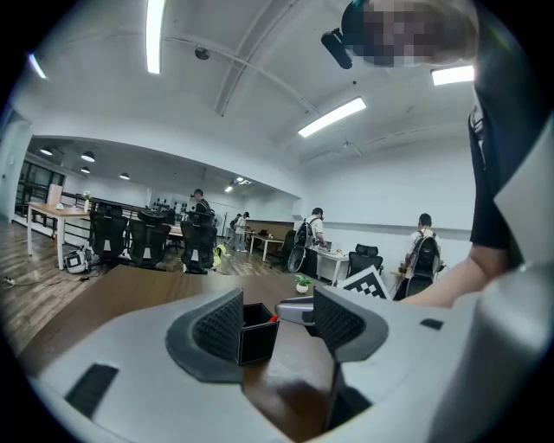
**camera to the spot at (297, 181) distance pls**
Roughly 11.9 ft

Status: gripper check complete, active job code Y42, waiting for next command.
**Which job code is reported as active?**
The active job code is Y42.

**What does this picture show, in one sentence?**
It shows a wide-angle view from a gripper over a brown table with a small black box, in an open office-like room with several people in it.

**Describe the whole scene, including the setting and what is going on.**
A gripper reaches over a brown table in a large, bright room with pale walls and long ceiling lights. A person in a dark top stands close by on the right, and other people are standing near desks further back. Several black office chairs are spread around the room.

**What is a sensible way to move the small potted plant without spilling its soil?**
Keep it upright, gripping the pot

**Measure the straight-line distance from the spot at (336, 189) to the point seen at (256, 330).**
Roughly 10.9 ft

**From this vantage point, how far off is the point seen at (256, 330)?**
Roughly 0.7 ft

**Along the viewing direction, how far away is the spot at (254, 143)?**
Roughly 9.5 ft

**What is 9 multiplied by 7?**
63

